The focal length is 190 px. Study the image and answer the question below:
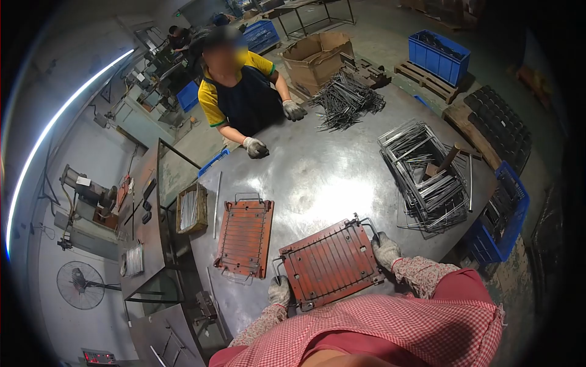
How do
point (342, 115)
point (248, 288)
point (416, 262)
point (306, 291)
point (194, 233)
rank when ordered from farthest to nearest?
point (194, 233)
point (342, 115)
point (248, 288)
point (306, 291)
point (416, 262)

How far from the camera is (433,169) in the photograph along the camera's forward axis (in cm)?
52.0

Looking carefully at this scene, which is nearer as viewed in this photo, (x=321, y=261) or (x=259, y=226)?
(x=321, y=261)

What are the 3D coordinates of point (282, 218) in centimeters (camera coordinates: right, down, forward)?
(-2.2, 12.5, 71.8)

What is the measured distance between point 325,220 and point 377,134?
1.406 ft

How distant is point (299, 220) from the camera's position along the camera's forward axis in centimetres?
68.9

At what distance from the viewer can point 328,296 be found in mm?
529

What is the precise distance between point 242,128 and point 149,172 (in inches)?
33.98

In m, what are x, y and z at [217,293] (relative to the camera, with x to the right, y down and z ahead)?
(-0.312, 0.464, 0.681)

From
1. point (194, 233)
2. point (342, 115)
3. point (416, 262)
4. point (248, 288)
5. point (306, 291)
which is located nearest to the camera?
point (416, 262)

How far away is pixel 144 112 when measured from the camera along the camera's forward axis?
2100mm

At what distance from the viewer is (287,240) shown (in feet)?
2.219

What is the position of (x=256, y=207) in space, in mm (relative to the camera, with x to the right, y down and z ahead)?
(-132, 86, 768)

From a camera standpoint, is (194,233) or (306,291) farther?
(194,233)

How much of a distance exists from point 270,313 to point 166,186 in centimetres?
265.4

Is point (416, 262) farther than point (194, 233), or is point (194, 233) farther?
point (194, 233)

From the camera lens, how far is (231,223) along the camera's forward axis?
2.577 ft

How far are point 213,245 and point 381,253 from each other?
692 millimetres

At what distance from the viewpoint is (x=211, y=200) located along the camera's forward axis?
903 mm

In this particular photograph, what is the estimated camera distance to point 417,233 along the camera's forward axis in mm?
513

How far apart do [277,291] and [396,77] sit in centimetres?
228.3

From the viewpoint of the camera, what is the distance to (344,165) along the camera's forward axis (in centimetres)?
71.4

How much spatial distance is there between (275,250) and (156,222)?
2.447 feet
